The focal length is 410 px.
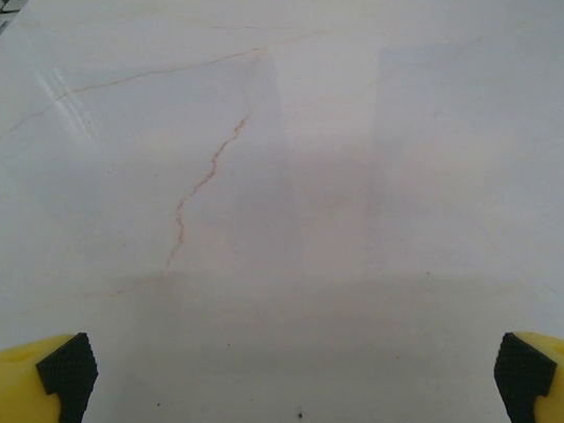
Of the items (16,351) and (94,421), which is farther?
(94,421)

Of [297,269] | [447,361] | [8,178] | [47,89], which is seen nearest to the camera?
[447,361]

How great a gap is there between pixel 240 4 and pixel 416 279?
24.9 cm

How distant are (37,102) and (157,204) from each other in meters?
0.132

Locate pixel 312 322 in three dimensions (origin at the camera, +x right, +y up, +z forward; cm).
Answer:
(1.1, -4.1, 15.3)

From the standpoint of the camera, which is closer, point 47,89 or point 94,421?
point 94,421

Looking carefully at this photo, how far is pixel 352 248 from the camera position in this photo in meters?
0.170

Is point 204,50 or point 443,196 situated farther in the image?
point 204,50

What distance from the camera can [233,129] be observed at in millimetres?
222

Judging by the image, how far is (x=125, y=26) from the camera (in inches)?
12.00

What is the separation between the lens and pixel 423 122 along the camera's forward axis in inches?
8.22

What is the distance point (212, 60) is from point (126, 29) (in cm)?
8.9

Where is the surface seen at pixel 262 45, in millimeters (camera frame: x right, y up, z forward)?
(-13, 110, 268)

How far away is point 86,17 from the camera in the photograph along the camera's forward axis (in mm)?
321

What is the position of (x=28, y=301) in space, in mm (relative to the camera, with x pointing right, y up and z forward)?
(-107, -38, 172)

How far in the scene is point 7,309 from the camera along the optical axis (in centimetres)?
17.1

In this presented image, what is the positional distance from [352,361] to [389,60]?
0.179m

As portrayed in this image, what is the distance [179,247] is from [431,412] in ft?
0.378

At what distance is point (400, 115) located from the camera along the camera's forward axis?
0.213 metres

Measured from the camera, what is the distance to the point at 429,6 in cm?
27.3

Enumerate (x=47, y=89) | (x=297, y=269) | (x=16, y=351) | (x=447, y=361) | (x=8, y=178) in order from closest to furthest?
(x=16, y=351) < (x=447, y=361) < (x=297, y=269) < (x=8, y=178) < (x=47, y=89)

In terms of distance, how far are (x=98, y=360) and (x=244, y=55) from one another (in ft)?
0.645

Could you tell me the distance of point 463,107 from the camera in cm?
21.2
